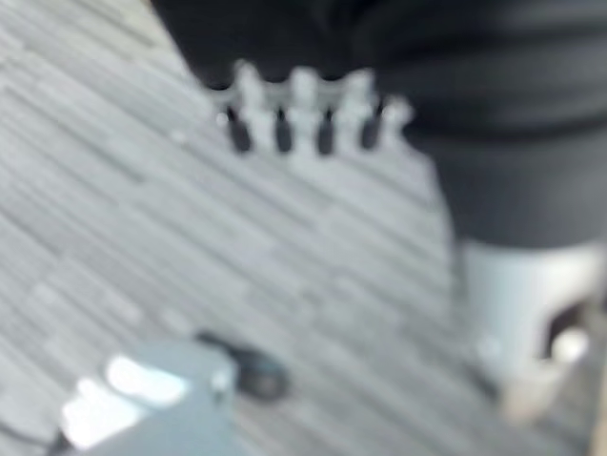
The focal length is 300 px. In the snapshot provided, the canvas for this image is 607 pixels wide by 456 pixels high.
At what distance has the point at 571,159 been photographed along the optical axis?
4.49 inches

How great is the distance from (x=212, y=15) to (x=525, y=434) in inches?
26.44

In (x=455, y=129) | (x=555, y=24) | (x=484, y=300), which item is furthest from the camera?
(x=484, y=300)

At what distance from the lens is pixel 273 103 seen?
0.466 feet

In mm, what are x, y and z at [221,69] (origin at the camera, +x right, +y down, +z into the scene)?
(-29, -57, 111)

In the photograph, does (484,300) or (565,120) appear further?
(484,300)

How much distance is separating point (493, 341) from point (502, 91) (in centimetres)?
17.4

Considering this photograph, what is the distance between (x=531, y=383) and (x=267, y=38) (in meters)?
0.286

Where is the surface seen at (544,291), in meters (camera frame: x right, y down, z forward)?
(0.142, 0.037, 0.172)

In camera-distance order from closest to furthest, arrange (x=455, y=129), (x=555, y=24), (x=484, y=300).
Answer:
1. (x=555, y=24)
2. (x=455, y=129)
3. (x=484, y=300)

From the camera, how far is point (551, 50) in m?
0.094

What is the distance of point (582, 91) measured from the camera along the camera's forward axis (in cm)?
10.2

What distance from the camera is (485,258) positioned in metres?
0.174

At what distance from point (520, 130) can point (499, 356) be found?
0.172 meters

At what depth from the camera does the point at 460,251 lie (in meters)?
0.182

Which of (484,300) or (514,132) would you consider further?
(484,300)

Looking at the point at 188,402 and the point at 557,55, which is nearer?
the point at 557,55

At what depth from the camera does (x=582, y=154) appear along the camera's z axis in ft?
0.368

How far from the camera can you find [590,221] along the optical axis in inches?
5.32

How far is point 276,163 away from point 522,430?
0.651 m

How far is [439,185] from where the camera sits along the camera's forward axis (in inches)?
5.99

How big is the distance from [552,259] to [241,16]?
0.608 feet

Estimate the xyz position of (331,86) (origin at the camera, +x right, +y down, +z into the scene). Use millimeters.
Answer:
(11, -58, 126)
